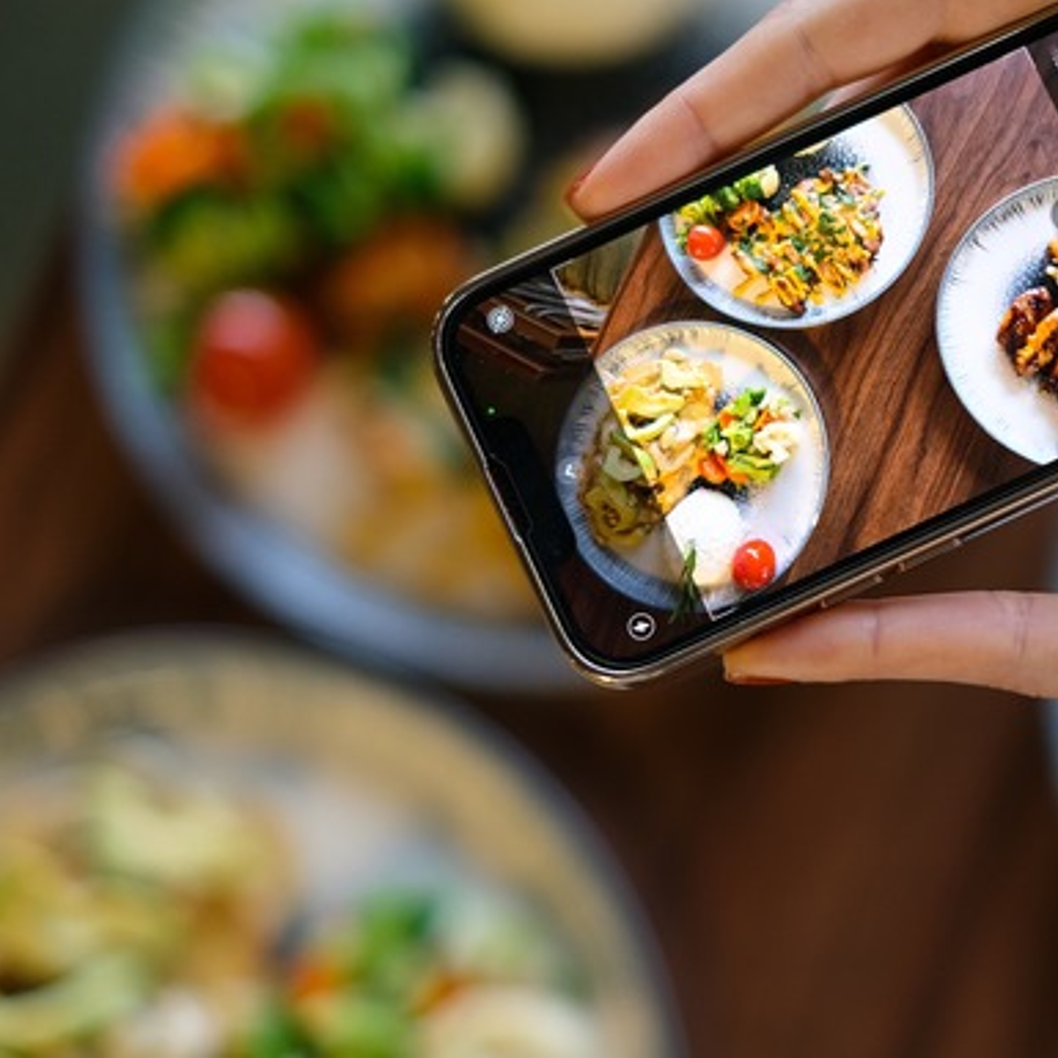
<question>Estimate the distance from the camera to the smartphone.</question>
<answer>0.429 meters</answer>
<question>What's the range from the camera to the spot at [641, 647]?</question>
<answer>0.424 meters</answer>
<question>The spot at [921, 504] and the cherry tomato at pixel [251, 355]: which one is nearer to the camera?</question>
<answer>The spot at [921, 504]</answer>
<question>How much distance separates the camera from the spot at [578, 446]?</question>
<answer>0.428 meters</answer>
